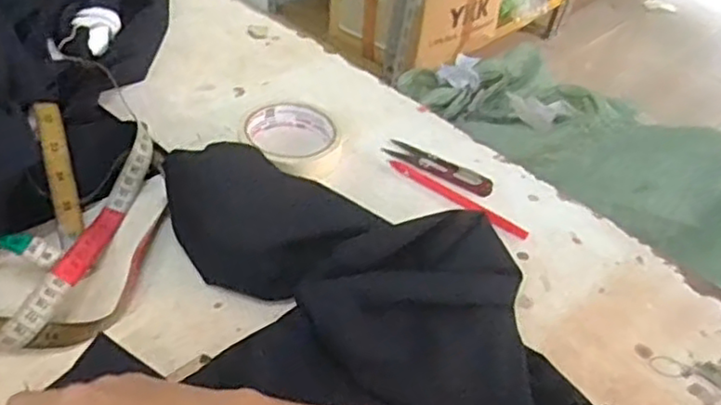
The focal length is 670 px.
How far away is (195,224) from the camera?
482mm

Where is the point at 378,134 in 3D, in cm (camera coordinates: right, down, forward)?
(1.7, -6.5, 63.5)

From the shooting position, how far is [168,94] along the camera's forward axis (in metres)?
0.64

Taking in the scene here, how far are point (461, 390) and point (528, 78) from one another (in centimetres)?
53.2

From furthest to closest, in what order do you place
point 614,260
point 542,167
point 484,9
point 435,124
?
1. point 484,9
2. point 542,167
3. point 435,124
4. point 614,260

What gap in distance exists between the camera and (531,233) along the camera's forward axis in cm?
55.1

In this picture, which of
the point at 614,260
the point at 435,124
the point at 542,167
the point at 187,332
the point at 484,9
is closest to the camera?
the point at 187,332

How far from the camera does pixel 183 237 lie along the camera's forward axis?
0.49 metres

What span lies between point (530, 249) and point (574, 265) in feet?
0.12

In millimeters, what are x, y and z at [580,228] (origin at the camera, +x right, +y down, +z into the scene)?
(183, 22, 558)

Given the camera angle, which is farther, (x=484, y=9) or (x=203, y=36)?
(x=484, y=9)

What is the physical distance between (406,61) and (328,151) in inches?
45.97

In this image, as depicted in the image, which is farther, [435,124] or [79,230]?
[435,124]

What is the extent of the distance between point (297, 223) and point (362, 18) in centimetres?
137.1

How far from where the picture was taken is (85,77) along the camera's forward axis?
23.93 inches

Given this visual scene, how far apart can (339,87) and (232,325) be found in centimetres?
30.8

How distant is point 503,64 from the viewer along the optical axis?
0.83m

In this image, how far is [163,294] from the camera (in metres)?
0.47

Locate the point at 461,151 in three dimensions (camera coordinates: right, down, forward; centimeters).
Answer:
(9.6, -4.8, 63.5)

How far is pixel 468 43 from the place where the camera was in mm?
1864

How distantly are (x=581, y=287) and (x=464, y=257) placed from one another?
4.35 inches

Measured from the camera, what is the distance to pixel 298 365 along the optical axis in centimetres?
41.4

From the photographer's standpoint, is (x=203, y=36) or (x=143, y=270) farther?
(x=203, y=36)
